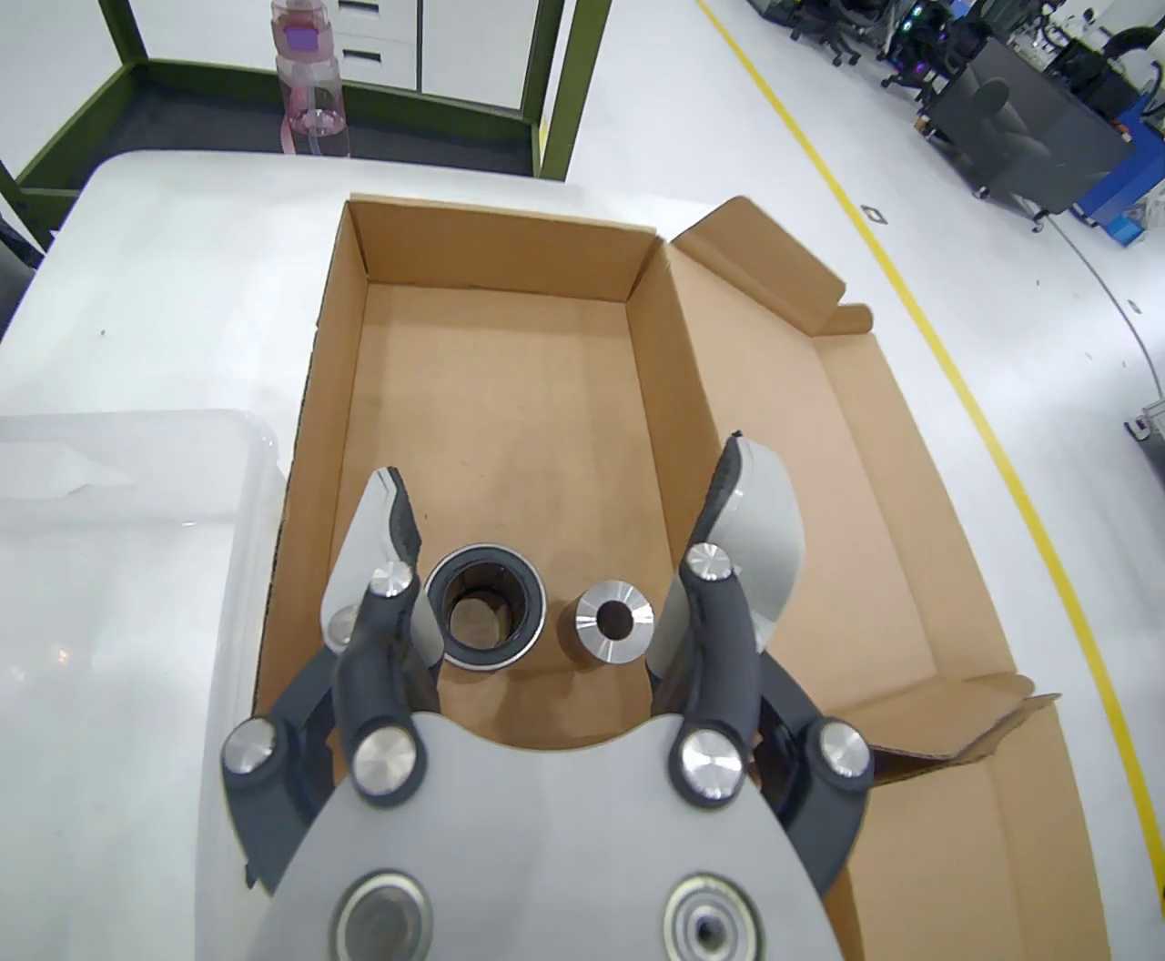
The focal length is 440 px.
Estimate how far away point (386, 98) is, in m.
0.681
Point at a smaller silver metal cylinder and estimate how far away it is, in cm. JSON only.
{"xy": [616, 647], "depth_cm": 20.3}
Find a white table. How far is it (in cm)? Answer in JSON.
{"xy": [181, 228], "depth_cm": 32.0}
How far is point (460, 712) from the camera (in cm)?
22.4
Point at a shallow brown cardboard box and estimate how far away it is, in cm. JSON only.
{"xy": [492, 390], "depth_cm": 30.7}
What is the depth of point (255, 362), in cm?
28.8
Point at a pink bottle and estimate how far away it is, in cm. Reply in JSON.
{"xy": [308, 83], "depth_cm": 51.3}
